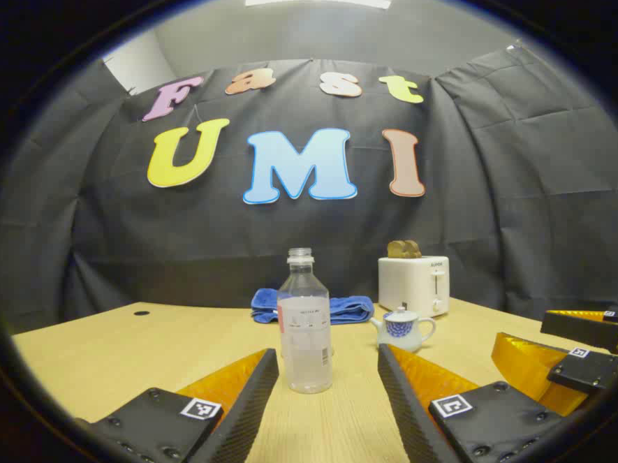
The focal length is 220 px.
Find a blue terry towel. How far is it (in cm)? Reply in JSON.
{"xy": [353, 307], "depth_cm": 57.6}
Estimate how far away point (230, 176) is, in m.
0.68
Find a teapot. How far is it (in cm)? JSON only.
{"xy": [396, 328], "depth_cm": 34.1}
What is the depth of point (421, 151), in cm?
71.2
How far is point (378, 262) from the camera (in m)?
0.69
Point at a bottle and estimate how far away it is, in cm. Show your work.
Pixel: (304, 297)
Endpoints: (278, 322), (329, 319)
Size in pixels = sqrt((329 - 278)^2 + (322 - 319)^2) = 51 px
Physical size ≈ 6.2 cm
Depth = focal length * physical size / size in pixels = 220 * 6.2 / 51 = 26.7 cm
